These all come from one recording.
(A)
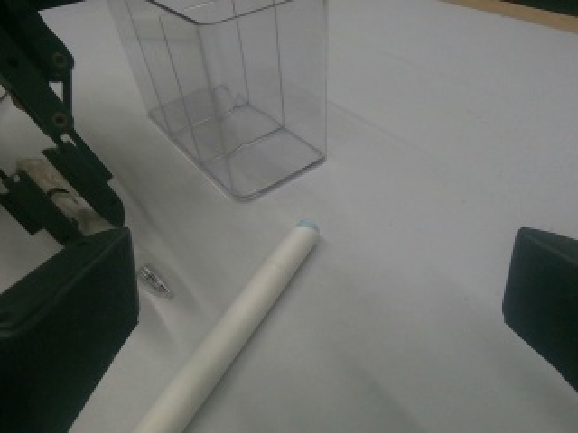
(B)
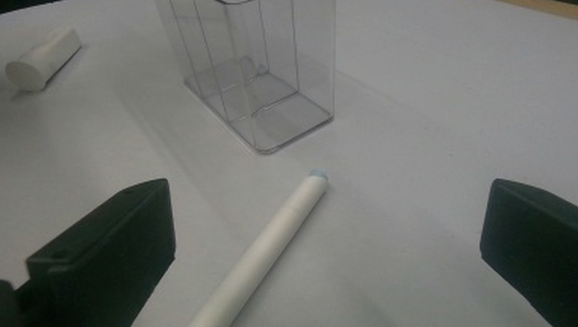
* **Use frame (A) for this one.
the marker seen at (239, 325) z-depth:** 0.137 m
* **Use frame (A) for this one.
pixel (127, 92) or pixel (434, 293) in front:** pixel (434, 293)
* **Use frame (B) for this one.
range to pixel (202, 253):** 0.152 m
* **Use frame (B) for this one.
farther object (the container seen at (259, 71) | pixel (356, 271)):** the container seen at (259, 71)
